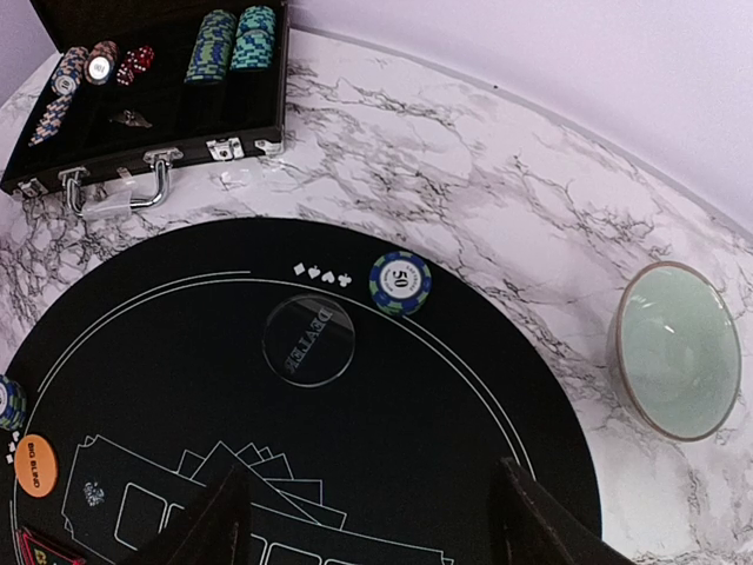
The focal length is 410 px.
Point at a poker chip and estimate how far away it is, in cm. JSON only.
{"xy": [401, 276], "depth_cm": 26.3}
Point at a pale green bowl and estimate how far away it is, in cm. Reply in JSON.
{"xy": [675, 364], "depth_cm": 23.5}
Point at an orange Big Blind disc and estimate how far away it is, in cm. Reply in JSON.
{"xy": [35, 458], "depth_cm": 21.6}
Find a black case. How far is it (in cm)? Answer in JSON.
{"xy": [241, 108], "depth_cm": 31.6}
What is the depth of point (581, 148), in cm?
33.9
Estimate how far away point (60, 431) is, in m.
0.229
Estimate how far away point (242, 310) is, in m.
0.270
